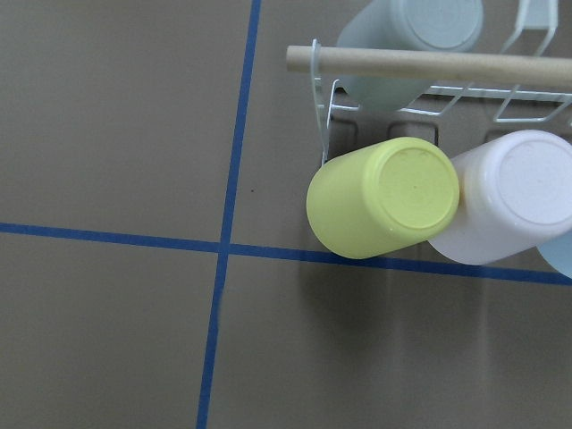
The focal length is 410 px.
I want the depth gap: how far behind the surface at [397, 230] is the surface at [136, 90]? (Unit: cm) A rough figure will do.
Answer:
21
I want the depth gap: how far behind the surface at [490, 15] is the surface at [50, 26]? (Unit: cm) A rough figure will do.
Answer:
7
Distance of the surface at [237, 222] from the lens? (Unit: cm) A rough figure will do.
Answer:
39
